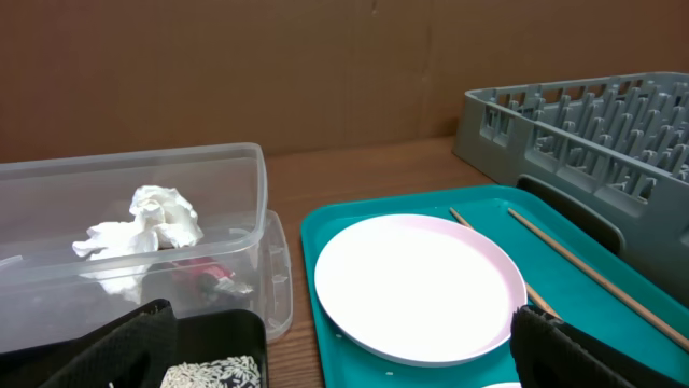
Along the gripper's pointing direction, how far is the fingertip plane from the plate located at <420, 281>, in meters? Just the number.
0.193
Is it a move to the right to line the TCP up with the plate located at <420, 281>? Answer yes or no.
yes
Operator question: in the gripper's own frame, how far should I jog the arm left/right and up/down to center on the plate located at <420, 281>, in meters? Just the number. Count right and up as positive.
(0.071, -0.149)
